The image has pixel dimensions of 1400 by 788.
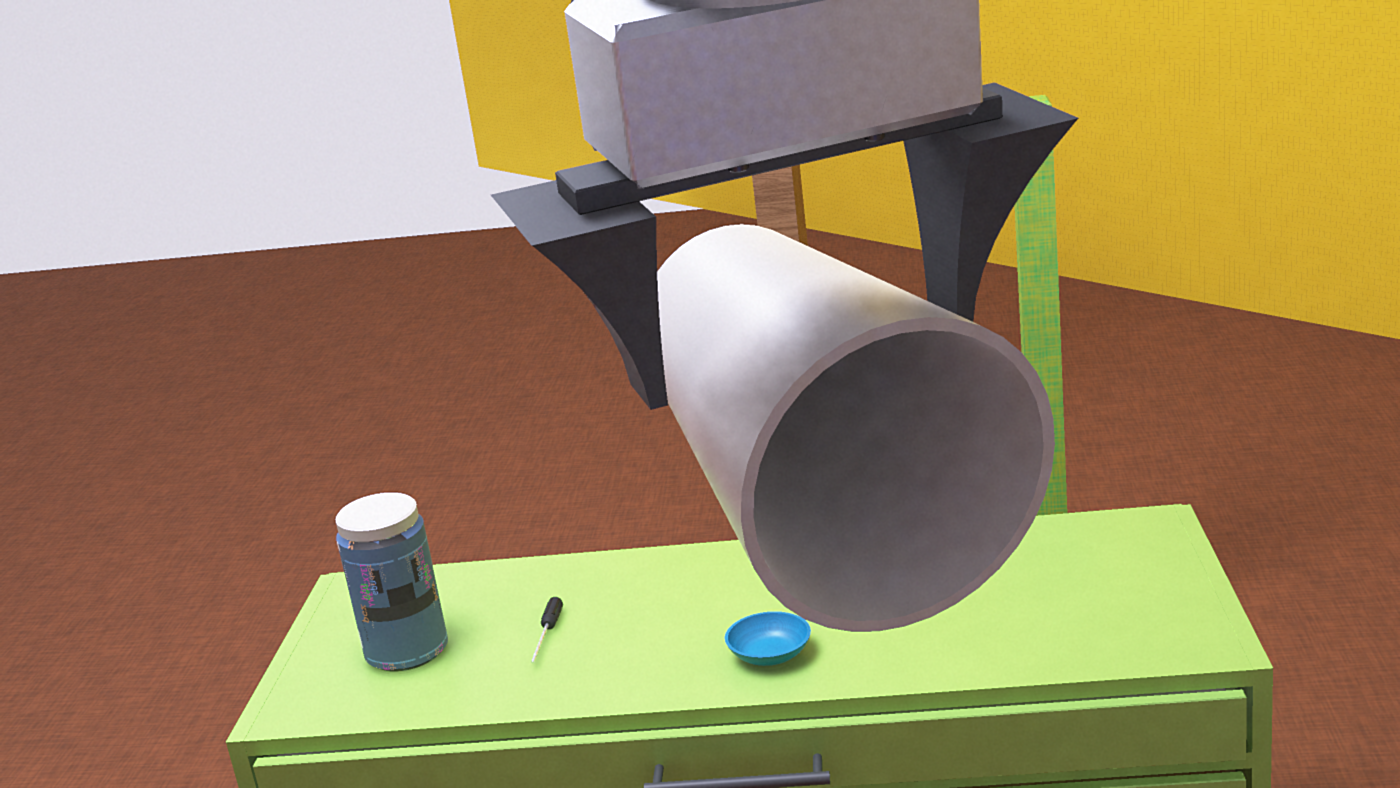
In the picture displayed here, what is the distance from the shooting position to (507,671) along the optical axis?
1461 millimetres

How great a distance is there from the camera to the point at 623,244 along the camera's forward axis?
352mm

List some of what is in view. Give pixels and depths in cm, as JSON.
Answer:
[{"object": "cup", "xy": [864, 442], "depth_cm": 42.5}]

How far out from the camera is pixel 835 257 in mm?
3887

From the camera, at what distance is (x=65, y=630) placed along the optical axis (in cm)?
256.9

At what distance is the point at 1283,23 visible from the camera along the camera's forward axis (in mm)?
2960

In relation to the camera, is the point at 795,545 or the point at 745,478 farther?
the point at 795,545

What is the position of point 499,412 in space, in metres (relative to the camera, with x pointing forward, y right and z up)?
(3.214, -0.407, -0.038)

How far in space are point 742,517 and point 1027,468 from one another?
74mm

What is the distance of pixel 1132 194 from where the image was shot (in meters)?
3.344

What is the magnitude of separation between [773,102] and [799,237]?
6.213 ft

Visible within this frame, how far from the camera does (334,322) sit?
3896 millimetres

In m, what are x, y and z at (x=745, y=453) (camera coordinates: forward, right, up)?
(0.344, 0.010, -0.013)

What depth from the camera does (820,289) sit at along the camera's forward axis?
0.371 m

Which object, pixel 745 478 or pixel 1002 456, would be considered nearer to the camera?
pixel 745 478

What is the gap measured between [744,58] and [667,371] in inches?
3.82

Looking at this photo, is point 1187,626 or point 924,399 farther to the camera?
point 1187,626

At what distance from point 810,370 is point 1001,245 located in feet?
11.192
